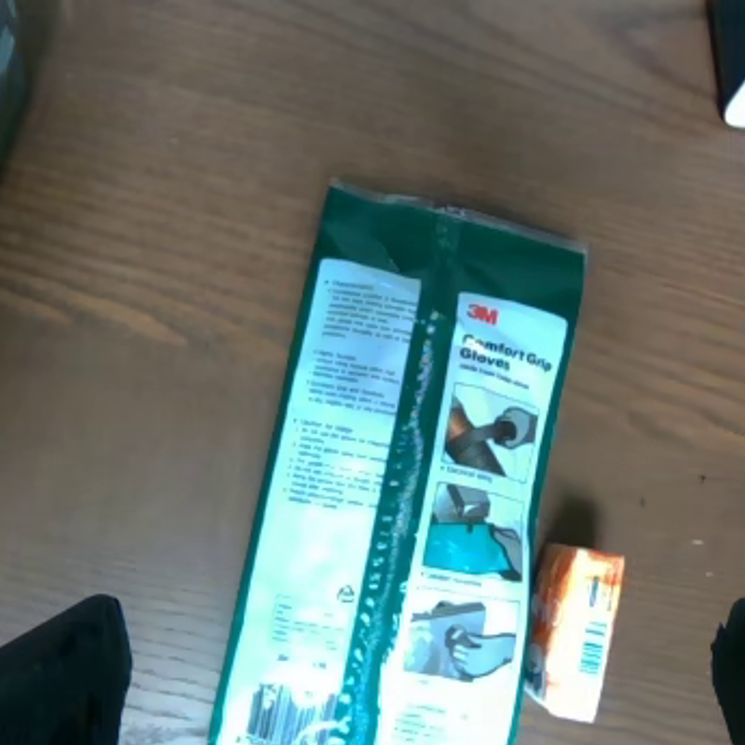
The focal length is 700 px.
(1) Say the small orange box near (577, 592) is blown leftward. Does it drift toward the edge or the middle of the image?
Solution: the middle
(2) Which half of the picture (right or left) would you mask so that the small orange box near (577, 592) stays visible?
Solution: left
